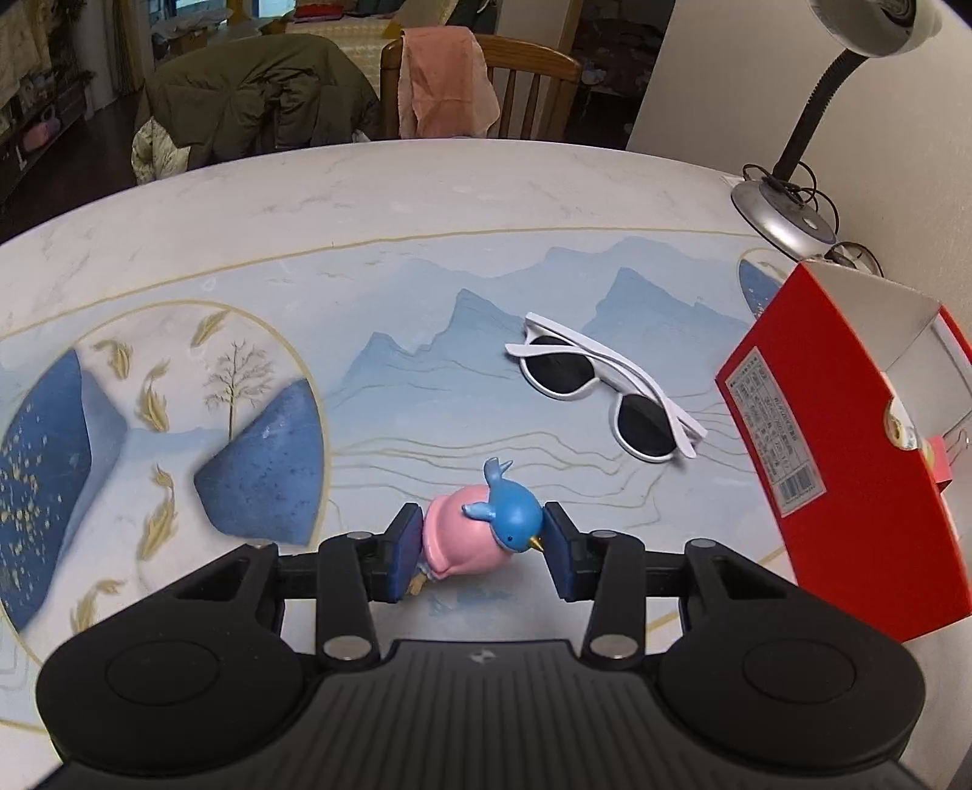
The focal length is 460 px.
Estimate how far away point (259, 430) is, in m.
0.220
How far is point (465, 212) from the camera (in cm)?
35.5
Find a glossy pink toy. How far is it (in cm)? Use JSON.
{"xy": [457, 544], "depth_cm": 13.4}
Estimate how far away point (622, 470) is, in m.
0.239
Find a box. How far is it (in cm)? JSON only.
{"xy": [852, 363], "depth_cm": 17.4}
